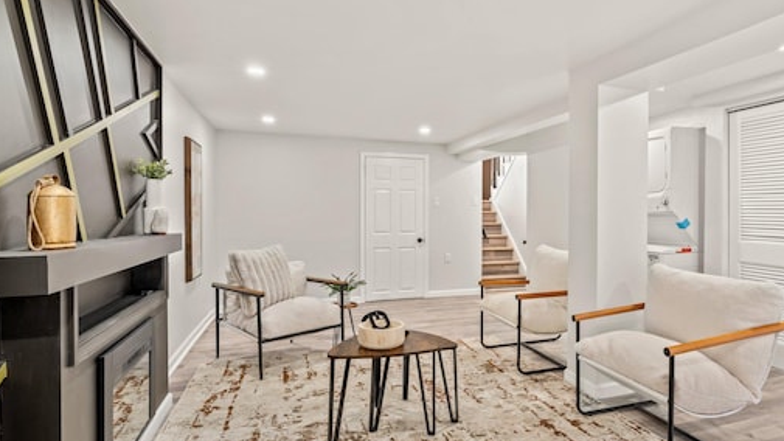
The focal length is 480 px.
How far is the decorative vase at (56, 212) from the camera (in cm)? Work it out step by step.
Opposite edges: (52, 174), (52, 249)
Actual size ≈ 24.6 cm
Size in pixels = 249 - 174 = 75 px
Depth = focal length * actual size / size in pixels = 480 * 24.6 / 75 = 157.4 cm
